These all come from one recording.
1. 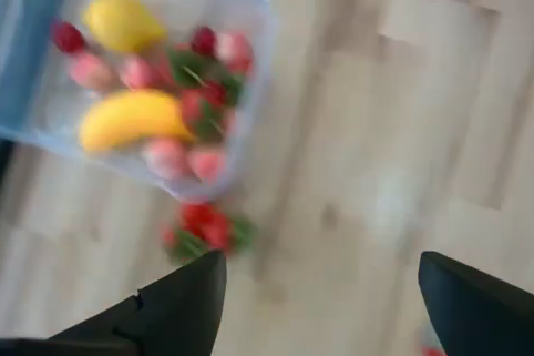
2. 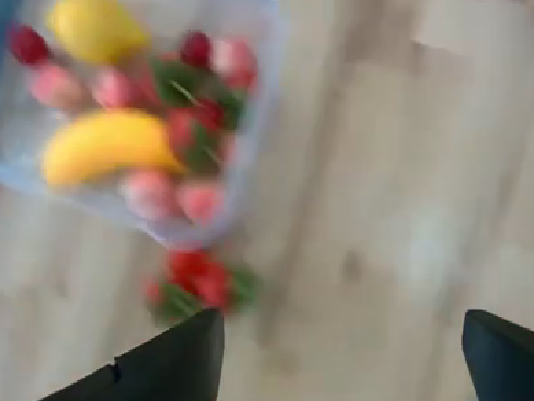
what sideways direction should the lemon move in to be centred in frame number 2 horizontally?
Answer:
right
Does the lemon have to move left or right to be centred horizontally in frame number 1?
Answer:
right
